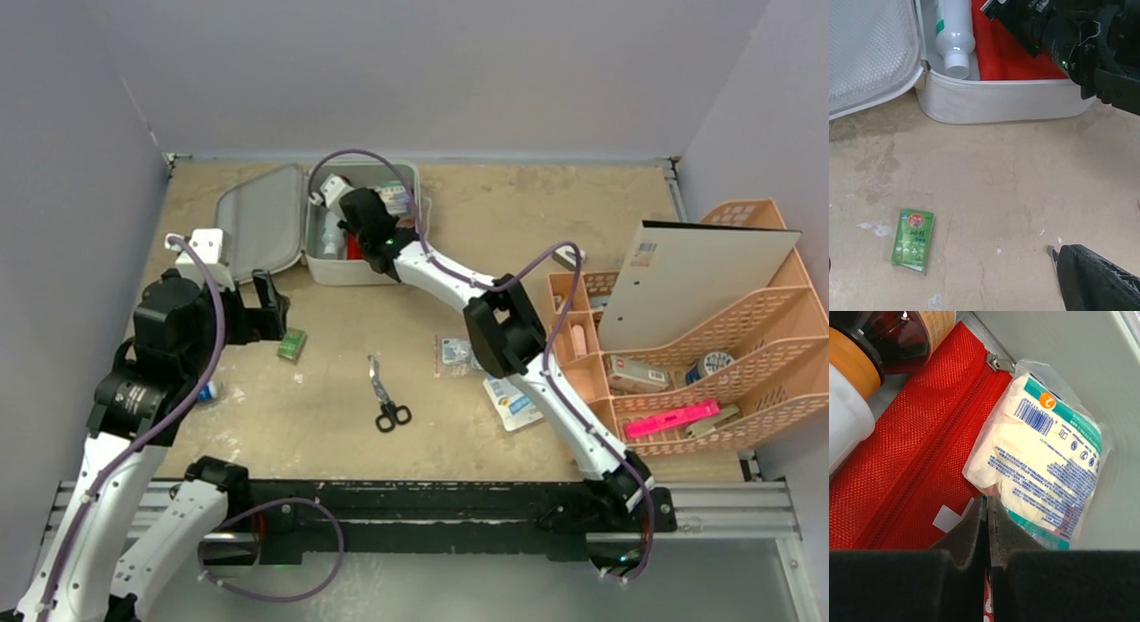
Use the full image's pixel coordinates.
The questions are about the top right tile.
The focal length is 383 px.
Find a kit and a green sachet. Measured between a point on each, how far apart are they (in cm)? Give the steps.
Kit: at (1005, 106), depth: about 41.9 cm
Green sachet: at (913, 237), depth: about 37.9 cm
Offset in the image plane: about 16.9 cm
Depth offset = 41.9 - 37.9 = 4.0 cm
Straight-line distance = sqrt(offset in the image plane^2 + depth offset^2) = sqrt(16.9^2 + 4.0^2) = 17.4 cm
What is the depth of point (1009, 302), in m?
0.396
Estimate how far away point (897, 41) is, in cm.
35.8
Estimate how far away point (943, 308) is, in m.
0.384
